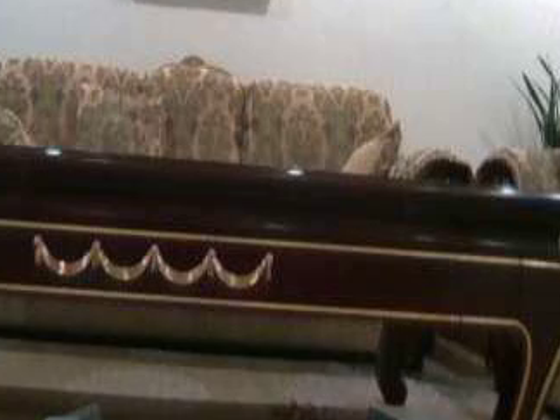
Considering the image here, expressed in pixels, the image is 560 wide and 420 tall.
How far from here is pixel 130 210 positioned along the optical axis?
1031mm

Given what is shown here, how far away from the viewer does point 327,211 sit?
1.083 metres

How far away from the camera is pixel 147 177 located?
3.321 feet

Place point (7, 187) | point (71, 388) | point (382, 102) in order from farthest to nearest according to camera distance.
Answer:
point (382, 102), point (71, 388), point (7, 187)

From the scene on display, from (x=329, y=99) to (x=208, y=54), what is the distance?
2.284ft

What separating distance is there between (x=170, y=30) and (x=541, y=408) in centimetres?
238.8

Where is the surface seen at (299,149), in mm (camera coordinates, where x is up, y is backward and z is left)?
(223, -2783, -89)

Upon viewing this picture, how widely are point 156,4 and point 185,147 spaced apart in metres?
0.699

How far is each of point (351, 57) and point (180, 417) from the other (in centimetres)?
208.2

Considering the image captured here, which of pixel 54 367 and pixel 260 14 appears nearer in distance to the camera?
pixel 54 367

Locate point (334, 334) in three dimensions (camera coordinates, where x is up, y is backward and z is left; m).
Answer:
(-0.359, -2.191, -0.204)

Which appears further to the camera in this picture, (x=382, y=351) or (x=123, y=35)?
(x=123, y=35)

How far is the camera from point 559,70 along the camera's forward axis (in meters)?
3.350

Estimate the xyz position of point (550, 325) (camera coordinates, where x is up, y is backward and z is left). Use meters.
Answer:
(-0.170, -1.160, -0.522)

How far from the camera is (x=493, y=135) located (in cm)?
329.2

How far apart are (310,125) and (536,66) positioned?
139.8cm

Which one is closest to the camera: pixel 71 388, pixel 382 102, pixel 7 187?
pixel 7 187

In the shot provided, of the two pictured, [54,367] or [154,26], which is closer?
[54,367]

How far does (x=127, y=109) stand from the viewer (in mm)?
2573

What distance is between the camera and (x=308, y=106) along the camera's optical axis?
2.830 meters

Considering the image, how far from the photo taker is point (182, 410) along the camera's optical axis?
154.3 centimetres

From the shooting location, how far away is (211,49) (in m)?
3.048

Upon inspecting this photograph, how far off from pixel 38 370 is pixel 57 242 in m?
0.877
